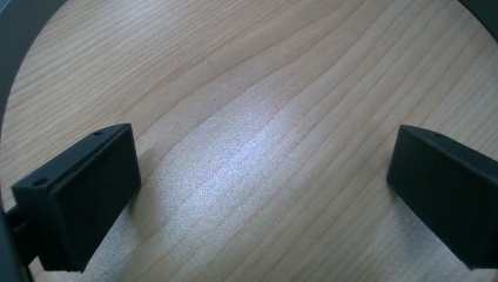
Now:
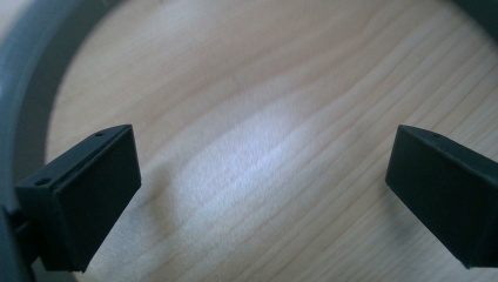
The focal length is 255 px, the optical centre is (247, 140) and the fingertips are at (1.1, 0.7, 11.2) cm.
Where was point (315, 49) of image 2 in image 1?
[293, 28]
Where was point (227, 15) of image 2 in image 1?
out of view
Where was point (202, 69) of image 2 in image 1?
[174, 55]
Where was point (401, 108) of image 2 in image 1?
[387, 81]
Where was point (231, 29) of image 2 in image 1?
[203, 12]
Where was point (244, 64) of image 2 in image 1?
[219, 47]
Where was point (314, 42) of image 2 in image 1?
[292, 21]
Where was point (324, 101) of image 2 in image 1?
[308, 80]
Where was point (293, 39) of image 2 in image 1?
[269, 19]
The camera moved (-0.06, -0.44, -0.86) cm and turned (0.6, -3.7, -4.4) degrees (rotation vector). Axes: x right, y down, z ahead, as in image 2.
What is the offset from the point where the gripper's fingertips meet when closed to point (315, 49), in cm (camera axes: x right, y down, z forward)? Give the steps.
Same point in image 1: (293, 28)
Lens distortion: small
Without the rotation = (293, 28) rotated by (-0.6, 3.7, 4.4) degrees = (318, 34)
Parallax in y = 34 - 49 = -15 px
Pixels from centre = 34 - 140 = -106 px
Depth = (focal length * move down - pixels from centre * move ahead) / parallax = (255 * (-0.44) - (-106) * (-0.86)) / (-15) = (-112.2 - 91.16) / (-15) = -203.36 / (-15) = 13.6 cm
Right of the camera = (x - centre x) * depth / focal length = (315 - 247) * 13.6 / 255 = 3.6 cm
Down from the camera = (y - centre y) * depth / focal length = (49 - 140) * 13.6 / 255 = -4.9 cm
Offset = (right, down, depth) - fingertips = (3.6, -4.9, 13.6) - (1.1, 0.7, 11.2) = (2.5, -5.6, 2.4) cm
Between the fingers? no
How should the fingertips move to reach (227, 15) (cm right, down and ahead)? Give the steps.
Same point in image 1: out of view, so can't triangulate
Depth by eye ≈ 14.2 cm
Right of the camera = (x - centre x) * depth / focal length = (227 - 247) * 14.2 / 255 = -1.1 cm
Down from the camera = (y - centre y) * depth / focal length = (15 - 140) * 14.2 / 255 = -7.0 cm
Offset = (right, down, depth) - fingertips = (-1.1, -7.0, 14.2) - (1.1, 0.7, 11.2) = (-2.2, -7.7, 3.0) cm
Between the fingers? no
